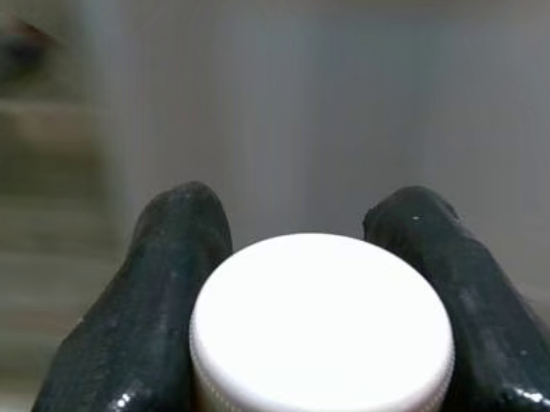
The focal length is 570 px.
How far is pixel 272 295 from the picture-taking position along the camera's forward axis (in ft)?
0.217

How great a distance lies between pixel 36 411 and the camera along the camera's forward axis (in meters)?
0.057

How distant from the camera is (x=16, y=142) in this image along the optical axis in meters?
0.823

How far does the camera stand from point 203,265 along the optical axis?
7.4 cm

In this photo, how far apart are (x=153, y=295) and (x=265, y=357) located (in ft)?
0.050

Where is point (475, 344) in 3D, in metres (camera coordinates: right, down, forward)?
(0.022, 0.015, 0.063)

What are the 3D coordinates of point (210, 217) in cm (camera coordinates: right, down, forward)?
(-1.0, 0.2, 8.4)

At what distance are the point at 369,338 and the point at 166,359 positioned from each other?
0.022 metres

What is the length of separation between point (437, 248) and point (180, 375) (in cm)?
3.7

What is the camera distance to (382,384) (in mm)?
58

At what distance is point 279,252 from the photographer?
0.072 metres

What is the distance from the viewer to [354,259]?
7.1cm

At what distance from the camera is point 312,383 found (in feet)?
0.189

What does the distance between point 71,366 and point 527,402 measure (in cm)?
4.6

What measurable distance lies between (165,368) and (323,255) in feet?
0.079

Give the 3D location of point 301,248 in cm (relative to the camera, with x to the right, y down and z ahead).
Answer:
(0.3, 0.5, 7.3)

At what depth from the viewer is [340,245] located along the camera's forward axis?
2.87 inches
